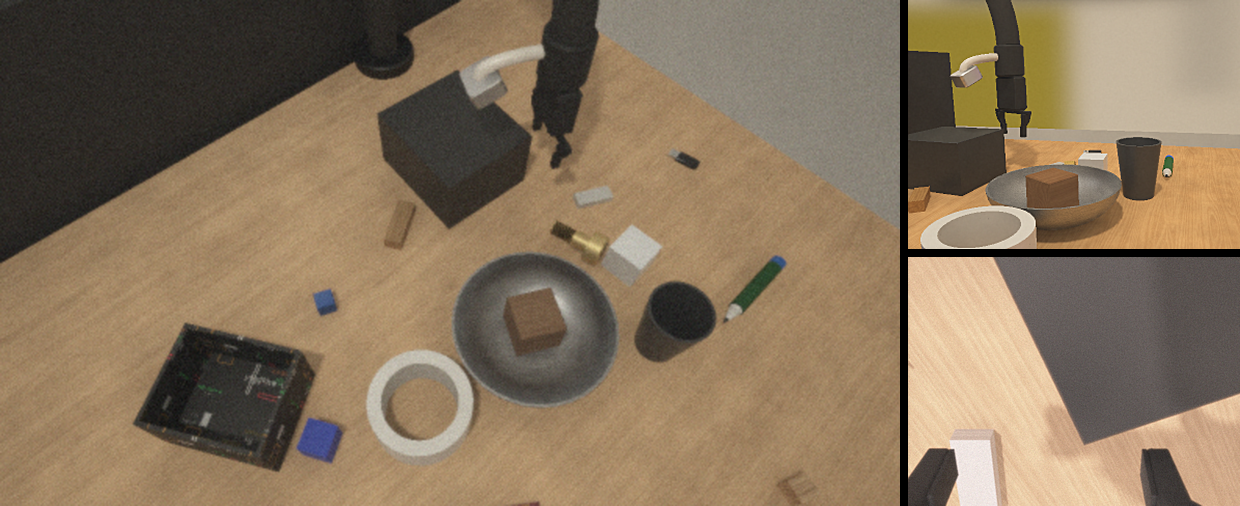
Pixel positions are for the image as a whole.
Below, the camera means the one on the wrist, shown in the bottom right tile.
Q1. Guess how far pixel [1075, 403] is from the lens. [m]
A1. 0.099 m.

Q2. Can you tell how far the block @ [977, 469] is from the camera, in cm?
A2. 20.4 cm.

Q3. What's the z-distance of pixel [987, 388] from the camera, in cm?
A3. 19.5 cm.

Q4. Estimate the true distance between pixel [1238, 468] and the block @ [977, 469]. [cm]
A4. 12.9 cm.

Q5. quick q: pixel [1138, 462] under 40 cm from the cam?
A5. Yes.

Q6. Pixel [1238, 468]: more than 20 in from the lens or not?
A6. No.

